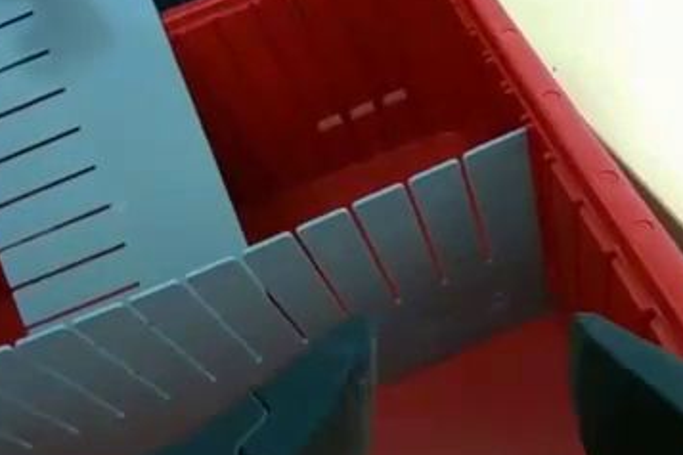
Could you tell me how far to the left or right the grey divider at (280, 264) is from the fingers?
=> left 8.6 centimetres
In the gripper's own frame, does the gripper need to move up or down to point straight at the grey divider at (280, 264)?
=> down
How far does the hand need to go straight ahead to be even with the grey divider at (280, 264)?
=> 21.7 centimetres
